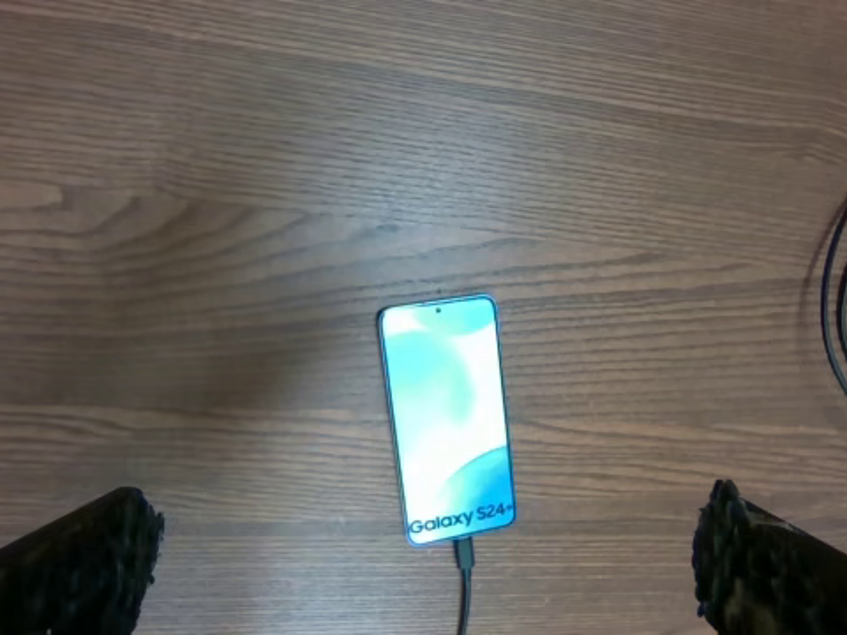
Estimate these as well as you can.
Estimate the phone's real width, not how big it looks in the image. (Unit: centimeters) Reply in plain English.
Side to side, the width of the phone is about 7.4 cm.
Roughly how long would you say the phone is in centimeters? Reply in plain English.
From one end to the other, the phone is roughly 15.9 cm.
For this image, determine the depth of the phone. (Unit: centimeters) Reply in plain English.
Relative to the camera, the phone sits at a depth of 36.1 cm.
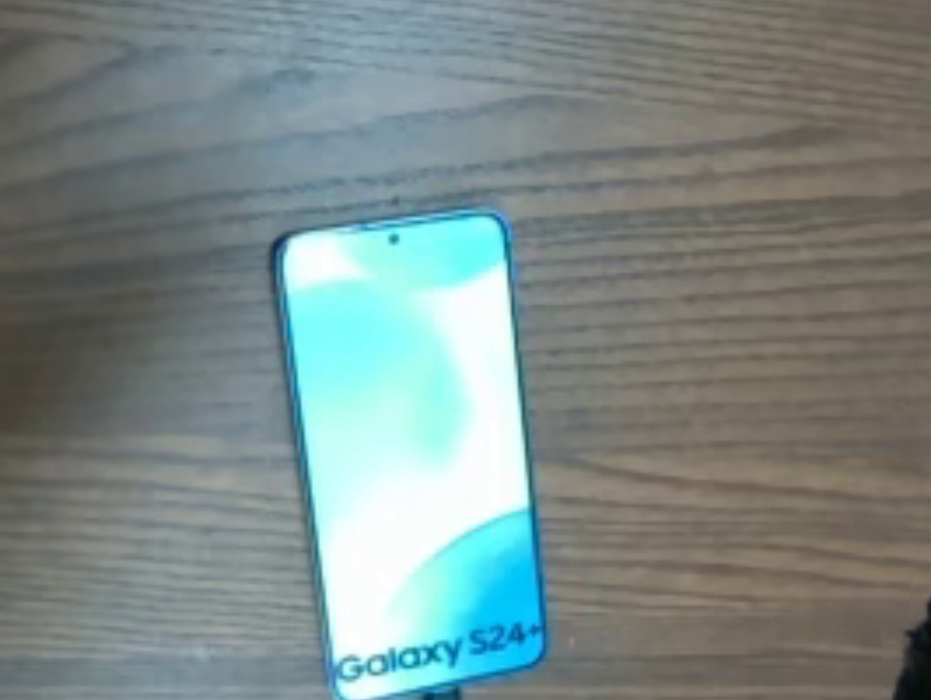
For this image, determine the depth of the phone. (Unit: centimeters) Reply in plain English.
Relative to the camera, the phone sits at a depth of 36.2 cm.
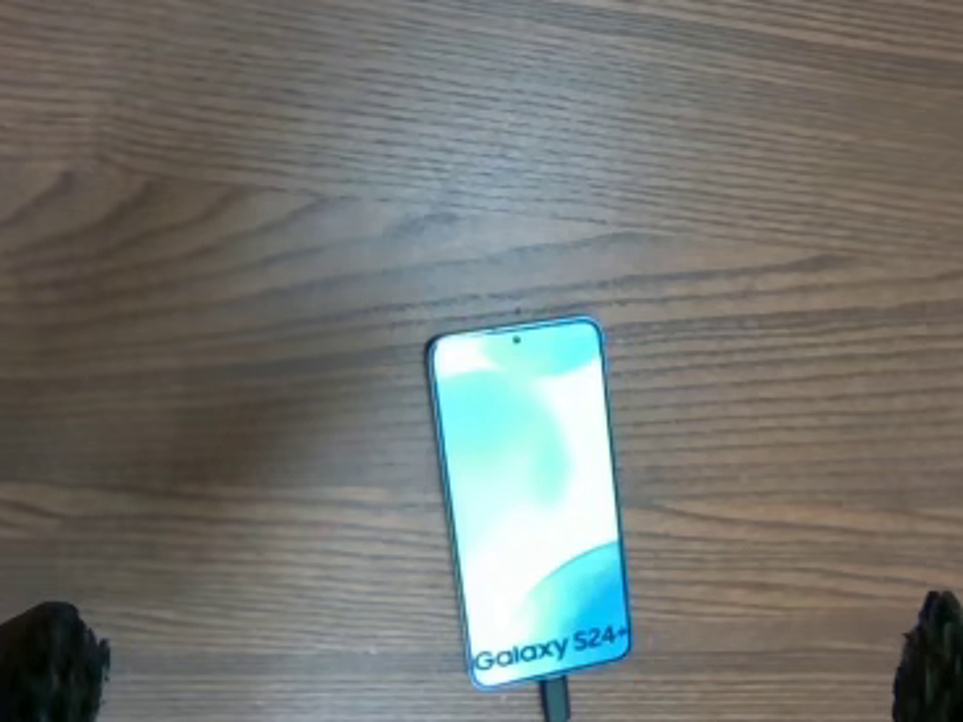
For this image, determine the depth of the phone. (Unit: centimeters) Reply in plain English.
Relative to the camera, the phone sits at a depth of 36.1 cm.
